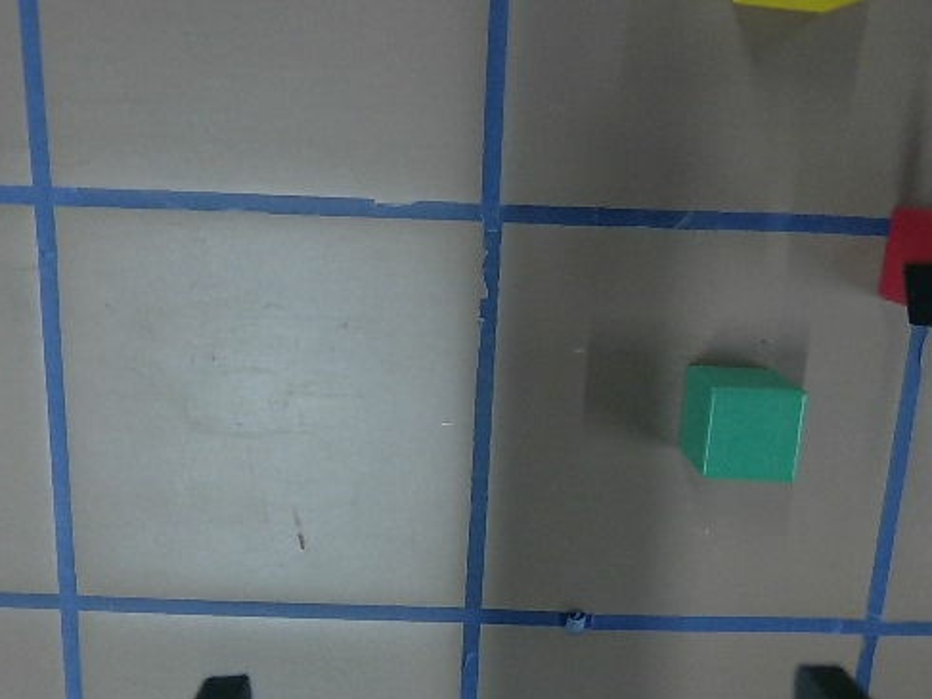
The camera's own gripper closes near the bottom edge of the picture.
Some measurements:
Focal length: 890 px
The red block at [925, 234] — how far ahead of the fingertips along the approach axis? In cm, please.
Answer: 29.5
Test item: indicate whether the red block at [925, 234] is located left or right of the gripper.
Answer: right
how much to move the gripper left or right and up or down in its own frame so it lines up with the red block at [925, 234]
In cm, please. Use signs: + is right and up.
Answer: (22.3, 9.3)
